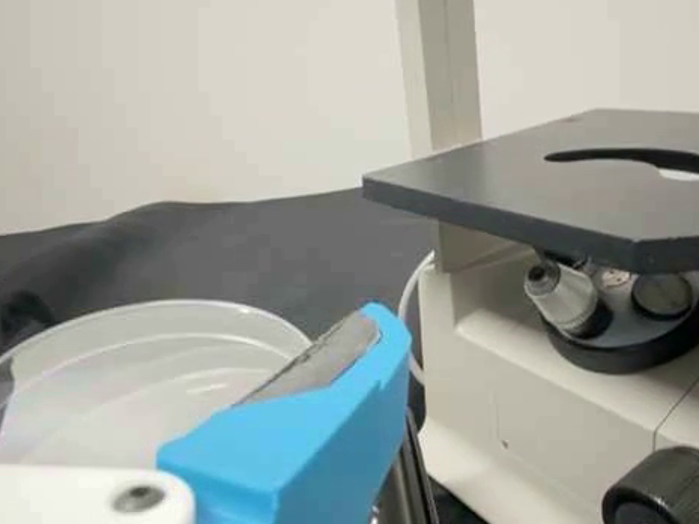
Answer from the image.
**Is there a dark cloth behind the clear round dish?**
Yes, there is.

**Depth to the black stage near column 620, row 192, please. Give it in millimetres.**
around 245 millimeters

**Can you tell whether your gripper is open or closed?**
No, only one blue finger is clearly visible, so I can't tell whether the gripper is open or closed.

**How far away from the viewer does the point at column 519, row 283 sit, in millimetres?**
around 381 millimeters

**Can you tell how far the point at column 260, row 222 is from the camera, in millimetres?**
around 1094 millimeters

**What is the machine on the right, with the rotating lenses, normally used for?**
Magnifying tiny samples

